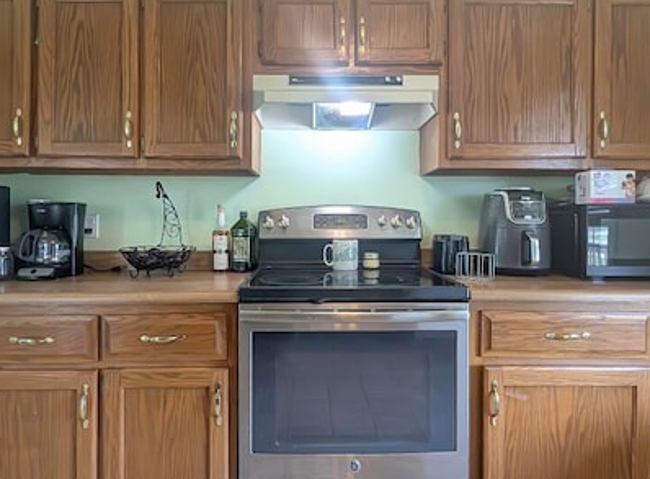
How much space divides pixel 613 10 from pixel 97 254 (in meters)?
2.23

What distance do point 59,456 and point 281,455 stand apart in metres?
0.69

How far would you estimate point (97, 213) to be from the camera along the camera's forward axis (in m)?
2.58

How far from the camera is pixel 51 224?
2371 mm

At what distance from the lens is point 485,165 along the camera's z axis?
7.57 ft

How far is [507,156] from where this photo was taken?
230 cm

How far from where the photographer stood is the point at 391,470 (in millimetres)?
1886

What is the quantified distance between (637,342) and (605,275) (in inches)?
13.6

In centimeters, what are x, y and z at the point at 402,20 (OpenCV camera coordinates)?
(28, -80, 229)

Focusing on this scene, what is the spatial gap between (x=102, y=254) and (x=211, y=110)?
2.64 feet

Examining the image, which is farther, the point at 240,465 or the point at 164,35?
the point at 164,35

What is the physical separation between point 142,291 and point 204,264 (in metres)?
0.69

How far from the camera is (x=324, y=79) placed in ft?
6.99

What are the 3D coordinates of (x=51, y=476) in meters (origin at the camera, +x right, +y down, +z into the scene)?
(-0.85, 0.73, 1.86)

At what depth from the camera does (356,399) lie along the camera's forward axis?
190cm

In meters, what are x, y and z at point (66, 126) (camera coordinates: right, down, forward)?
(-0.95, -0.41, 2.26)

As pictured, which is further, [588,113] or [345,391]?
[588,113]

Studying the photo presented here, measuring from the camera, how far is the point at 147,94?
7.41 feet

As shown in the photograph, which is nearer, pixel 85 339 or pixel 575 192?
pixel 85 339

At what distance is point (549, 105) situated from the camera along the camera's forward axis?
2299 millimetres

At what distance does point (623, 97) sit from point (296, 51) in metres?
1.22
